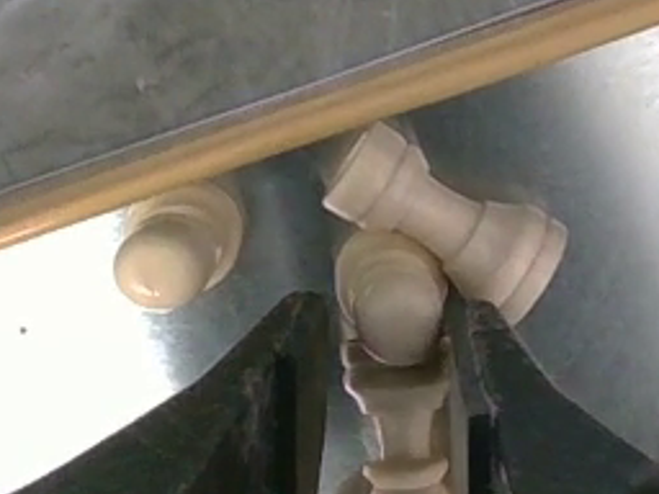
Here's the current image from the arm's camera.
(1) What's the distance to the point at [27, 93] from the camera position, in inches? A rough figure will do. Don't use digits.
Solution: six inches
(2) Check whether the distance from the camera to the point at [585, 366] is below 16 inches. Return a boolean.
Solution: true
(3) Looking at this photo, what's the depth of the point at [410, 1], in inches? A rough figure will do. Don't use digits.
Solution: six inches
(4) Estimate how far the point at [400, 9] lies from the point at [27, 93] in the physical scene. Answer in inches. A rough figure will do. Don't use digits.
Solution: two inches
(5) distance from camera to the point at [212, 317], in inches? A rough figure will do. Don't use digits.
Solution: seven inches
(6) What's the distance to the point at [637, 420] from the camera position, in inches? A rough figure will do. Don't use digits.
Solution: seven inches
